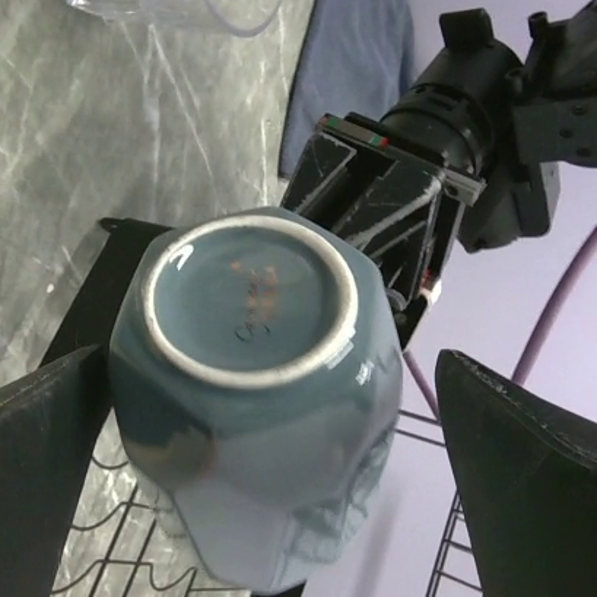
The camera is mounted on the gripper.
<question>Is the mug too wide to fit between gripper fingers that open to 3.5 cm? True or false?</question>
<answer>true</answer>
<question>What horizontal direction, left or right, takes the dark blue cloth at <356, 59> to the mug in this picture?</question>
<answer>left</answer>
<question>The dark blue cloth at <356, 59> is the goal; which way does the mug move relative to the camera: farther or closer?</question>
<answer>farther</answer>
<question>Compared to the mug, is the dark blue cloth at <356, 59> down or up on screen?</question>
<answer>up</answer>
